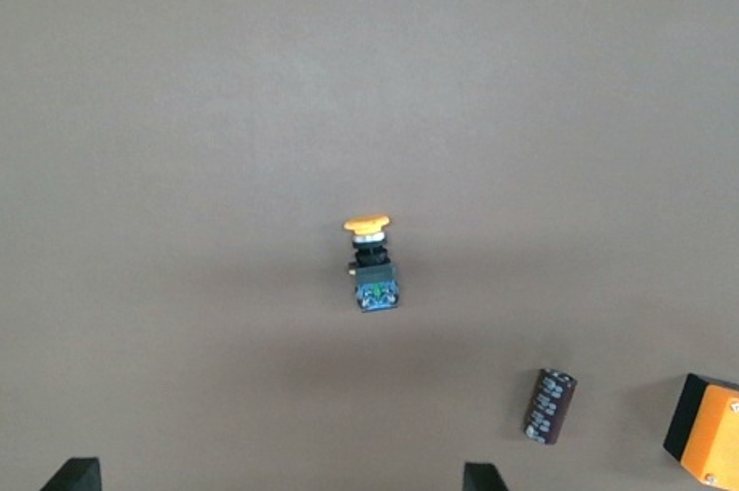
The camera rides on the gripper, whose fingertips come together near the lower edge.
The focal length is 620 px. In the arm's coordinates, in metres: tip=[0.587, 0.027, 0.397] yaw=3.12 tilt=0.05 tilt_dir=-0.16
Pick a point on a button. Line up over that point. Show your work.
Button: at (370, 265)
Where the gripper would land: (333, 270)
Offset right in the picture: about 0.032 m
Offset up in the picture: about 0.008 m
Picture right, in the arm's axes = (cos(yaw), sin(yaw)) = (cos(3.12), sin(3.12)) = (-1.000, 0.022)
Picture up, in the arm's axes = (-sin(yaw), cos(yaw)) = (-0.022, -1.000)
Move = offset right * picture right + offset up * picture up = 0.032 * (-1.000, 0.022) + 0.008 * (-0.022, -1.000) = (-0.032, -0.007) m
New position = tip + move = (0.587, 0.027) + (-0.032, -0.007) = (0.555, 0.020) m
Distance to move = sqrt((-0.032)^2 + (-0.007)^2) = 0.033 m
Lined up already (within 0.02 m)? 0.033 >= 0.02, so no
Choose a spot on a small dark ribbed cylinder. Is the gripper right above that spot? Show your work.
Small dark ribbed cylinder: at (548, 403)
Where the gripper would land: (333, 270)
Offset right in the picture: about 0.187 m
Offset up in the picture: about -0.117 m
Picture right, in the arm's axes = (cos(yaw), sin(yaw)) = (cos(3.12), sin(3.12)) = (-1.000, 0.022)
Picture up, in the arm's axes = (-sin(yaw), cos(yaw)) = (-0.022, -1.000)
Move = offset right * picture right + offset up * picture up = 0.187 * (-1.000, 0.022) + (-0.117) * (-0.022, -1.000) = (-0.184, 0.121) m
New position = tip + move = (0.587, 0.027) + (-0.184, 0.121) = (0.403, 0.148) m
Distance to move = sqrt((-0.184)^2 + 0.121^2) = 0.220 m
Lined up (within 0.02 m)? 0.220 >= 0.02, so no
